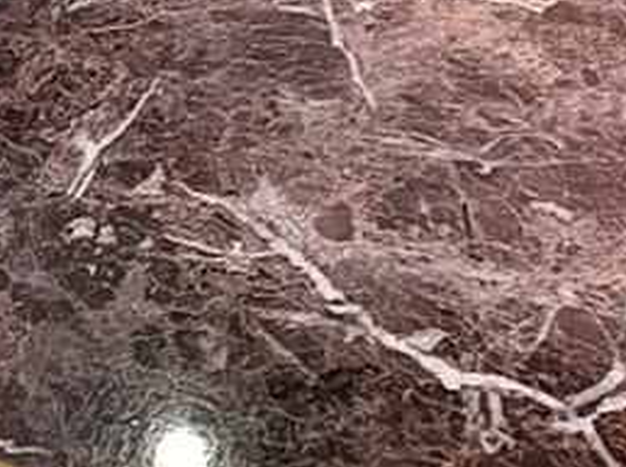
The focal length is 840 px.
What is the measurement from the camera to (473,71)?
339mm

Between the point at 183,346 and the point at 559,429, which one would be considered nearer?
the point at 559,429

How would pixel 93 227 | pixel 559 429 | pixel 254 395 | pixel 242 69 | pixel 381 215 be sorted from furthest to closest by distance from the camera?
pixel 242 69 → pixel 93 227 → pixel 381 215 → pixel 254 395 → pixel 559 429

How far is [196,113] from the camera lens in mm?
364

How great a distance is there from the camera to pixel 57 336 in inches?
12.59

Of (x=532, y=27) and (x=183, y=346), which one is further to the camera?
(x=532, y=27)

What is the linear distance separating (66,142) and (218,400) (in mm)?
156

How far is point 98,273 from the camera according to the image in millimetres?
331

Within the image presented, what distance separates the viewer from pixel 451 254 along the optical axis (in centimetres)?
29.7

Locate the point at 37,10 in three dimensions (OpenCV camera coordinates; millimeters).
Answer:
(-149, -127, 437)

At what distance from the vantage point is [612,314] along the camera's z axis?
0.888ft

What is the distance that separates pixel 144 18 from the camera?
0.407 meters

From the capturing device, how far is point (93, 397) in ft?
0.989

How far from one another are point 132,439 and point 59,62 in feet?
0.693

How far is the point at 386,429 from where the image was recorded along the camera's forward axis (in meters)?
0.269

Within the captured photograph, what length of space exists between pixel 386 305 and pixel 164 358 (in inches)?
3.31

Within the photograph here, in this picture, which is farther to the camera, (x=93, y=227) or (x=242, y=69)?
(x=242, y=69)

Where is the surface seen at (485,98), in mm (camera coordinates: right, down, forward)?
(69, -55, 330)

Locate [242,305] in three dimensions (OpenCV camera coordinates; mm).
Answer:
(-26, 26, 307)

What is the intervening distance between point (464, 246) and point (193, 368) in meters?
0.107

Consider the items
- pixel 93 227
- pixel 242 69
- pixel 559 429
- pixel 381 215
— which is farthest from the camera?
pixel 242 69

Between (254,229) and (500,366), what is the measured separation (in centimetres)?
11.0

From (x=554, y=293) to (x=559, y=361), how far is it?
2.5 cm
